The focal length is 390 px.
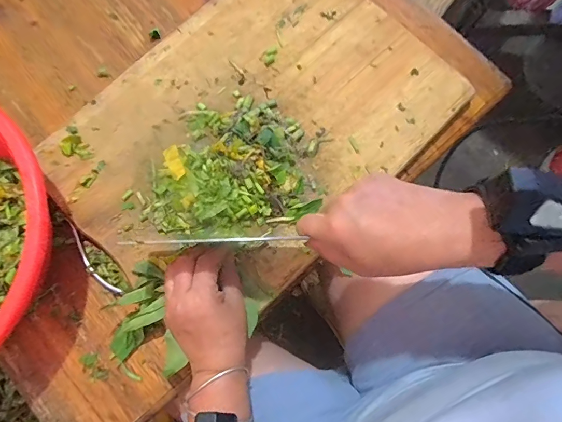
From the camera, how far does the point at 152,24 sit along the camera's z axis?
1.622ft

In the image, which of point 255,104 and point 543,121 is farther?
point 543,121

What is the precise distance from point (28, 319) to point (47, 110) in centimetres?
24.5

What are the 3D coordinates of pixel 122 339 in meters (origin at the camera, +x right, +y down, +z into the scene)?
(-0.164, 0.133, 0.383)

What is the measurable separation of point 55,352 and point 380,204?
1.182 ft

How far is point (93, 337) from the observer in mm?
390

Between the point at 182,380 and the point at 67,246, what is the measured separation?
0.190 metres

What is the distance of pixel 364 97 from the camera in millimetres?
466

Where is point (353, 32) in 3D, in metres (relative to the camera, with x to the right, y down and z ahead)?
(0.084, -0.212, 0.487)

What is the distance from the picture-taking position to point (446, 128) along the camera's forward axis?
48.6 centimetres

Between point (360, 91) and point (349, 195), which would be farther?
point (360, 91)

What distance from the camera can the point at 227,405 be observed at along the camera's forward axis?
323mm

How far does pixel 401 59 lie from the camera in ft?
1.579

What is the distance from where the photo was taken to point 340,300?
490mm

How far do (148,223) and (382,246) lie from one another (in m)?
0.253

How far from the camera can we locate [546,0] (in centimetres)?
88.3

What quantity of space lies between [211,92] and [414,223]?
288 millimetres

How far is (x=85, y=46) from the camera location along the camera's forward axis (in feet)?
1.558

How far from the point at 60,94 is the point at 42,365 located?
1.027ft

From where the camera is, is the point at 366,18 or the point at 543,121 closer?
the point at 366,18

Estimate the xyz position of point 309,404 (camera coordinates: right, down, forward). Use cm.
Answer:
(3.0, 21.2, 42.0)

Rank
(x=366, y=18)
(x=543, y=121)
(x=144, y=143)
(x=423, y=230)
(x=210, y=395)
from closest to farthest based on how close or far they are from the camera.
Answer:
(x=423, y=230), (x=210, y=395), (x=144, y=143), (x=366, y=18), (x=543, y=121)

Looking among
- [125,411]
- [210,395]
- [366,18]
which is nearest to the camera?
[210,395]
